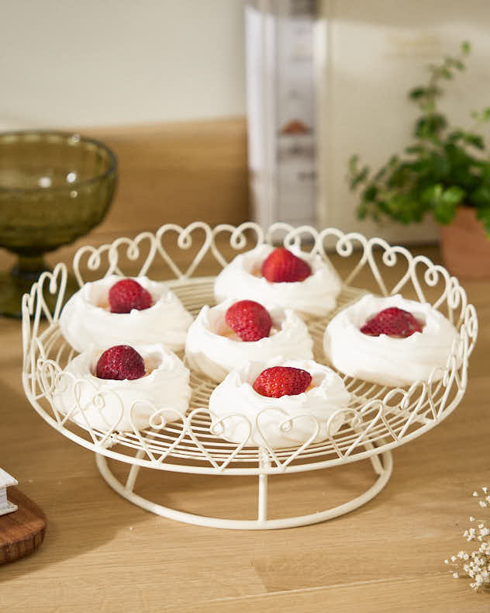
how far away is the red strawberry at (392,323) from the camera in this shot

39.5 inches

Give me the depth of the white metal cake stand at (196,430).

40.5 inches

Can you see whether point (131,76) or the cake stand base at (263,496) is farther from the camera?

point (131,76)

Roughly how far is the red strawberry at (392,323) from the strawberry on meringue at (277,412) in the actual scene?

5.0 inches

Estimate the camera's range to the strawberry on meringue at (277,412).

36.0 inches

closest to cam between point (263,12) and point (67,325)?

point (67,325)

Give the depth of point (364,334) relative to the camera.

39.4 inches

